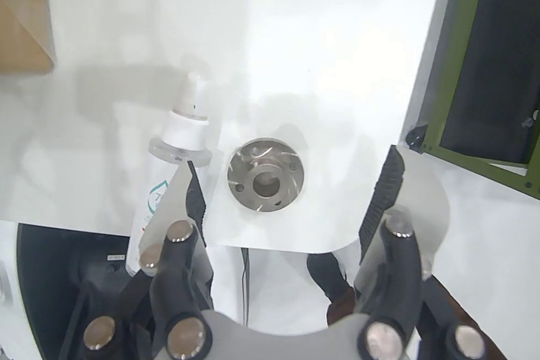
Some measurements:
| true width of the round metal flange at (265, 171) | 5.5 cm |
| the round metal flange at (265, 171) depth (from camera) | 18.6 cm |
